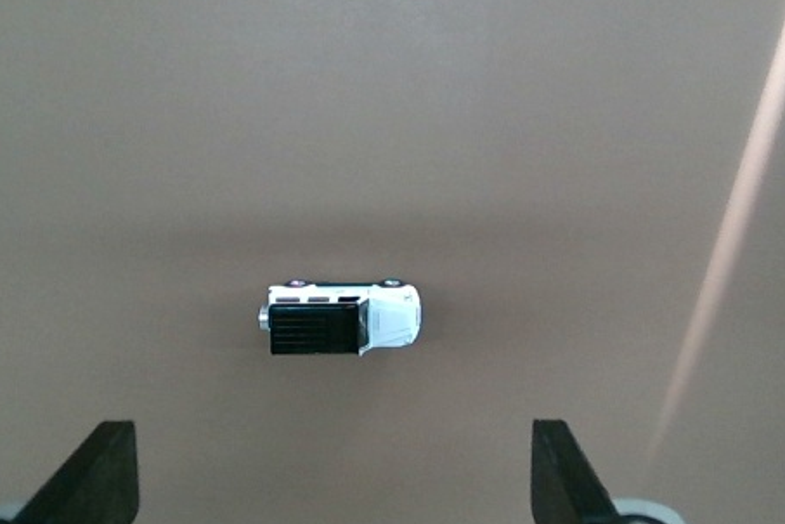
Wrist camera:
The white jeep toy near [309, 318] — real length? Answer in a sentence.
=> I'd put the white jeep toy near [309, 318] at 13.1 centimetres.
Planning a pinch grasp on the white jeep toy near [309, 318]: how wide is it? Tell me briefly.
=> Best guess: 5.5 centimetres.
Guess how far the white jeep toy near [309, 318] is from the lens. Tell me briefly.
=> Approximately 52.9 centimetres.
